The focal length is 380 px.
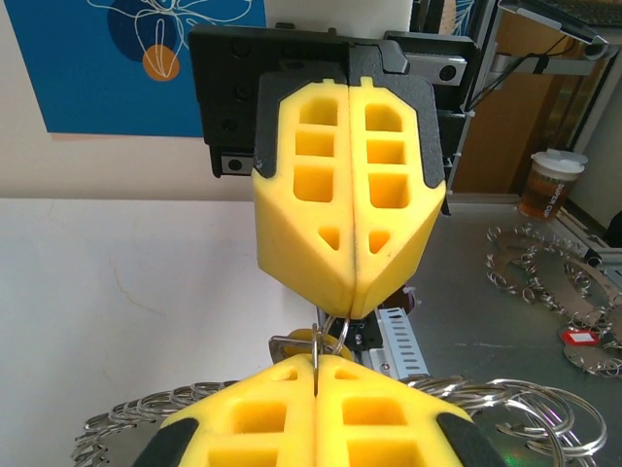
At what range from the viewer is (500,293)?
23.95 inches

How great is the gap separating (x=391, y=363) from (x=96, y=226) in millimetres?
566

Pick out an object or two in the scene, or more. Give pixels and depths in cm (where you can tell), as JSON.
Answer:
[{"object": "keyring", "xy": [316, 352]}, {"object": "cup", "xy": [549, 185], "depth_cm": 76.5}]

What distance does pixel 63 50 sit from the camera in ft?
2.12

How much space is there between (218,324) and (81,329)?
17.8cm

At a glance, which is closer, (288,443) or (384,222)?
(288,443)

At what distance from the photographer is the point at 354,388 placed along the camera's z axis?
0.241ft

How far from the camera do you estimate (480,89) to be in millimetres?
706

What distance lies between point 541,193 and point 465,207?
151 mm

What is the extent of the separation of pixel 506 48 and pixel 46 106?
0.84 metres

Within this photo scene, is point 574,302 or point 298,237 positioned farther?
point 574,302

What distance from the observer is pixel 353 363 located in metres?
0.08

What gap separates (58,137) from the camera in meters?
0.73

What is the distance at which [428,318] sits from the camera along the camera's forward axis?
0.56m

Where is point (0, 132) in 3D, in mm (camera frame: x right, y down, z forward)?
(-588, -189, 715)

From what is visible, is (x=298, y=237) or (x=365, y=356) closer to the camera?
(x=298, y=237)

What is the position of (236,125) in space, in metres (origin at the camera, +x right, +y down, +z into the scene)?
(-0.028, -0.040, 0.143)

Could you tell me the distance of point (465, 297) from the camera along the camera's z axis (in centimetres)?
59.8
